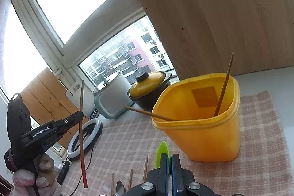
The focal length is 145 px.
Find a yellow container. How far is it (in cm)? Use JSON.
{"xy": [201, 125], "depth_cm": 18.2}
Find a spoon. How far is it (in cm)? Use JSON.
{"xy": [120, 187], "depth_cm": 33.8}
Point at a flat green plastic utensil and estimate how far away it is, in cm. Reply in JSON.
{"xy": [161, 151], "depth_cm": 12.9}
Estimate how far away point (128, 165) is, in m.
0.39
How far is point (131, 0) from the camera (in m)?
0.38
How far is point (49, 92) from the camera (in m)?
0.59
